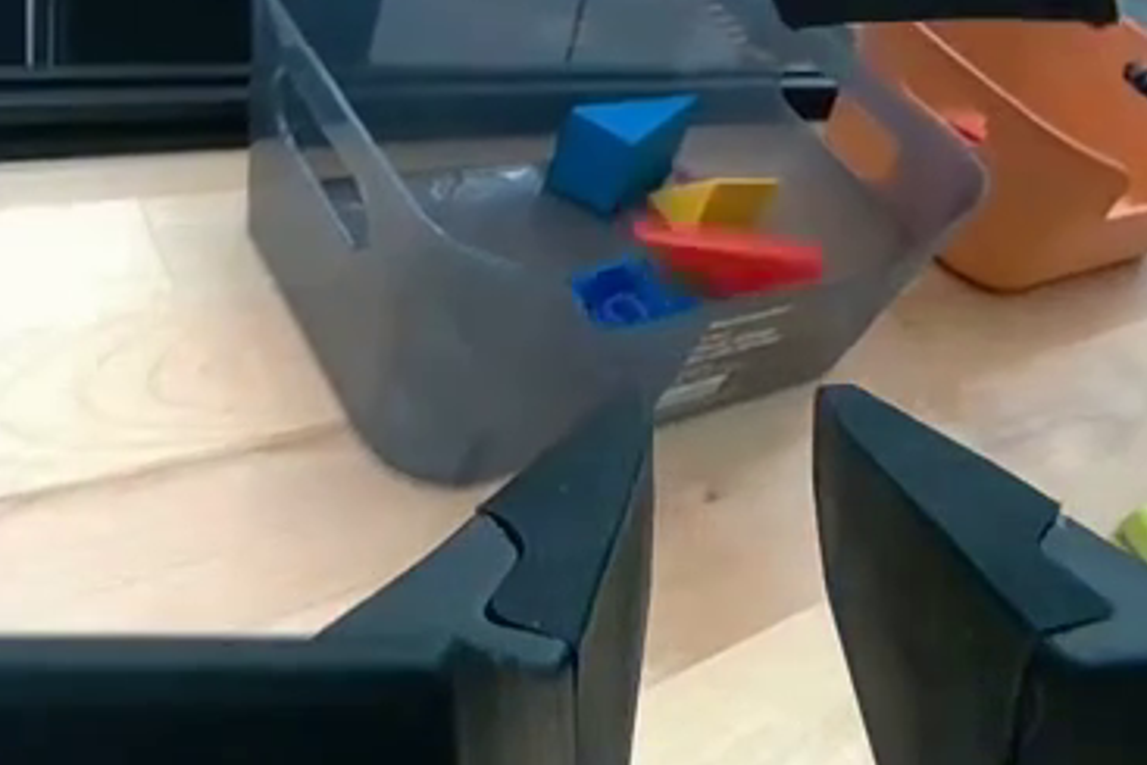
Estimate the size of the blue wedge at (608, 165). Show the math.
True span ≈ 4.4 cm
Endpoints: (590, 210), (636, 97)
Apparent span = √((636 − 590)² + (210 − 97)²) = 122 px
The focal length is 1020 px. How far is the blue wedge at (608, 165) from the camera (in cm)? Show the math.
Depth = focal length × true span ÷ apparent span = 1020 × 4.4 ÷ 122 = 36.8 cm
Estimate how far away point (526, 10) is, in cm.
34.4
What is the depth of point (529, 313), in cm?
22.2
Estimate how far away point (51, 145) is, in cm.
29.9
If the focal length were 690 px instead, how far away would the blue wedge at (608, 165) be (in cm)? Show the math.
Depth = focal length × true span ÷ apparent span = 690 × 4.4 ÷ 122 = 24.9 cm
